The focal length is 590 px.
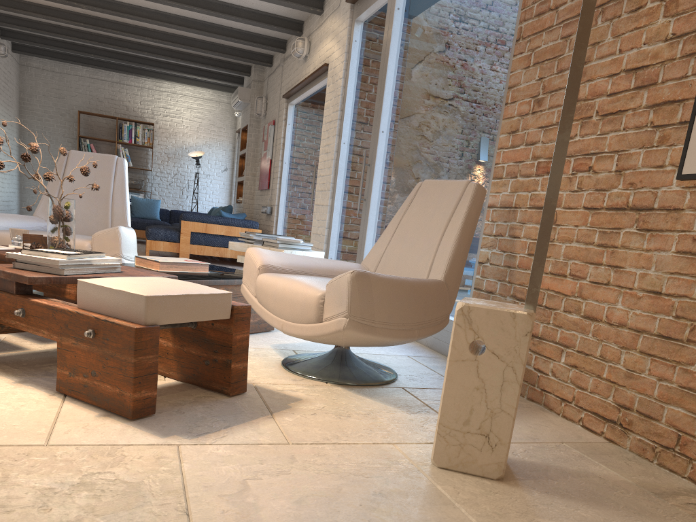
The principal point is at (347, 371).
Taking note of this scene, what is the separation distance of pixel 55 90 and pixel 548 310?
11.4 meters

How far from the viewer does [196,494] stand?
148cm

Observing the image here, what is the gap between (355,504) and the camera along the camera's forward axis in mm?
1527

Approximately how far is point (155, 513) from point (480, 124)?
3037 mm

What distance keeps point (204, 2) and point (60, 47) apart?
402 centimetres

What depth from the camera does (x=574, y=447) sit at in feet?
7.24

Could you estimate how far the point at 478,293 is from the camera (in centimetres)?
327

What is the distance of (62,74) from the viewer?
1088 cm

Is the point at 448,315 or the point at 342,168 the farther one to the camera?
the point at 342,168

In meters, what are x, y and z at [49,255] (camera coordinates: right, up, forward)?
(-1.13, 0.44, 2.25)

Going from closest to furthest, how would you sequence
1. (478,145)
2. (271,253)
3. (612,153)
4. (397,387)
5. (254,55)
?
(612,153)
(397,387)
(271,253)
(478,145)
(254,55)

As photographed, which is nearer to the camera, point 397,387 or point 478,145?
point 397,387

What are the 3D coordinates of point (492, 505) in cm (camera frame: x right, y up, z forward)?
(40, -37, 162)

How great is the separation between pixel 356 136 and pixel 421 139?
4.80 feet

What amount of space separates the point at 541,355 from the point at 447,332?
3.16ft

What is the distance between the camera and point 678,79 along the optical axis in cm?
209

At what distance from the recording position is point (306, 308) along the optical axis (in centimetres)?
250

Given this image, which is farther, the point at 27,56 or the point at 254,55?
the point at 27,56

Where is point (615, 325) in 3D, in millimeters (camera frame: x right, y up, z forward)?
(1048, 181, 2321)

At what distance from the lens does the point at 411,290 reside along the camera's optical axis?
2.47m

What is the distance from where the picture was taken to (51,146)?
36.5 feet

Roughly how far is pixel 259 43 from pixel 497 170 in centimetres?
614

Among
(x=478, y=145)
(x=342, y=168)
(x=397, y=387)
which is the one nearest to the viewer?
(x=397, y=387)
